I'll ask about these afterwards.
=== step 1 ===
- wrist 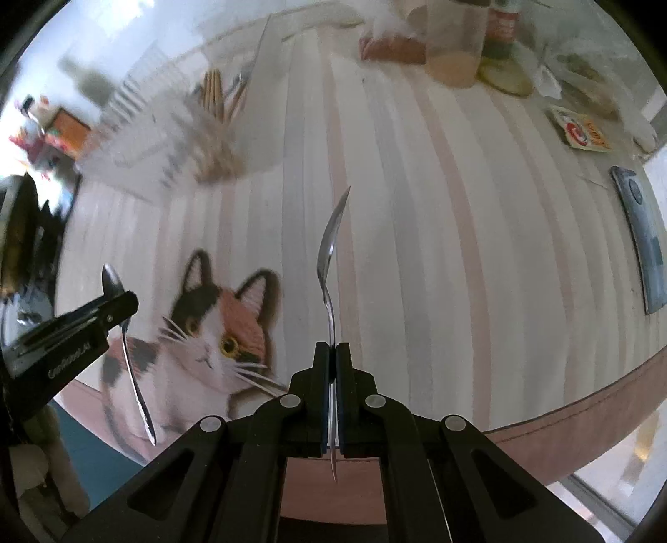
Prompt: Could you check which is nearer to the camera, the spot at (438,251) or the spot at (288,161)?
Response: the spot at (438,251)

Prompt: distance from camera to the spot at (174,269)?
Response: It's about 195 millimeters away.

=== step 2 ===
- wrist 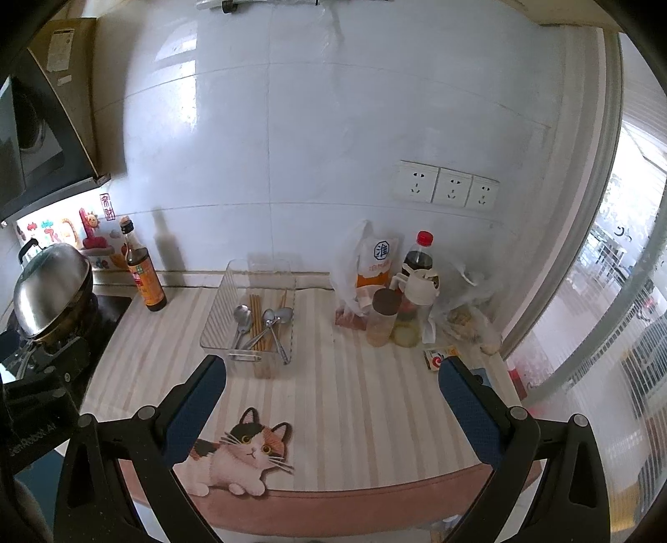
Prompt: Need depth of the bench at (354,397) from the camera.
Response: 422 millimeters from the camera.

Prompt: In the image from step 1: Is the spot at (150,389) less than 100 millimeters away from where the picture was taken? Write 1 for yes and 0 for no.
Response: 0

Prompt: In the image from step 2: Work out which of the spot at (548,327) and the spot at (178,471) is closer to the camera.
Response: Closer: the spot at (178,471)

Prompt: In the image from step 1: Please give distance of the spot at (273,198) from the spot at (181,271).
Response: Around 102 millimeters.

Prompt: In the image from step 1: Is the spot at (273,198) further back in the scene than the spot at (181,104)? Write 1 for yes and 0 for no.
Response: 0

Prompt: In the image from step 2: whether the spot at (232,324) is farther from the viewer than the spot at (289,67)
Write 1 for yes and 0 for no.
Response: 1

